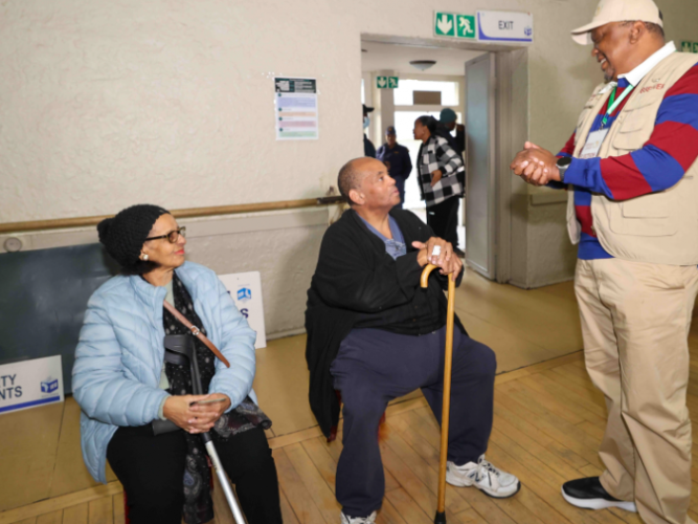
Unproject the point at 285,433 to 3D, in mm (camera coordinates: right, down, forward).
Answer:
(-291, 777, 2285)

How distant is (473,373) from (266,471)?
2.60 ft

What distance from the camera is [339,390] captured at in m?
1.73

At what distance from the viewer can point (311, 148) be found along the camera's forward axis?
3.30 metres

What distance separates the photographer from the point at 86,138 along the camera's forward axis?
272 centimetres

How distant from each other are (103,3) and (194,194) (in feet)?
3.61

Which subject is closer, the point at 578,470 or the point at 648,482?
the point at 648,482

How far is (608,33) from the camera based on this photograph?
154 cm

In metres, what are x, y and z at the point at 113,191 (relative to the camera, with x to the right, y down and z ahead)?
(-1.33, -0.40, 2.83)

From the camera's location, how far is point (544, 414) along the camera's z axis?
7.74ft

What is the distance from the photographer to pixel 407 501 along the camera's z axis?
5.96ft

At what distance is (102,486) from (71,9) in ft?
7.64

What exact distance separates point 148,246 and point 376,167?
878 millimetres

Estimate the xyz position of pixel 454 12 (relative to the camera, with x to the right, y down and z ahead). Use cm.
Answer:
(76, -180, 365)

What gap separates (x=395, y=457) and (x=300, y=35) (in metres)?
2.50

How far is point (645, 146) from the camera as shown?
1.40 m

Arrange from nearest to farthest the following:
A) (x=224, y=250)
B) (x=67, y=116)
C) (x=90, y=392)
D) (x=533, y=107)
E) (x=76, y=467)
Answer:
(x=90, y=392) → (x=76, y=467) → (x=67, y=116) → (x=224, y=250) → (x=533, y=107)

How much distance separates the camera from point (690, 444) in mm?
1556

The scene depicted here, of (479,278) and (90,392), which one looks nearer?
(90,392)

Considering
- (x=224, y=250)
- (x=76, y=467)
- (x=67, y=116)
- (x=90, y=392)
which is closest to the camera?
(x=90, y=392)

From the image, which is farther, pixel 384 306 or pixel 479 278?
pixel 479 278

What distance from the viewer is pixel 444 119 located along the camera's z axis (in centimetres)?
517

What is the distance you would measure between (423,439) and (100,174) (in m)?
2.20
